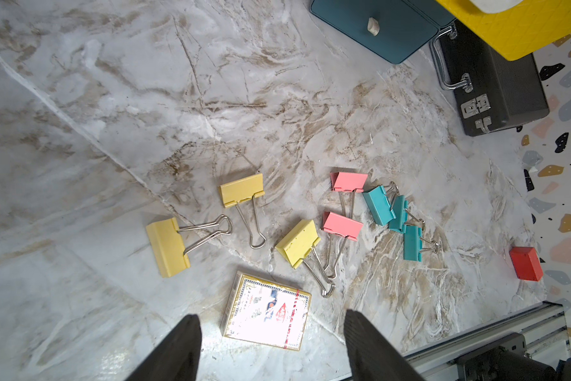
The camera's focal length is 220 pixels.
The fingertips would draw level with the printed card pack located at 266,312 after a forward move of 9 cm.
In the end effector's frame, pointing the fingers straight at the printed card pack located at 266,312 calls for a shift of 1 cm left and 12 cm down.
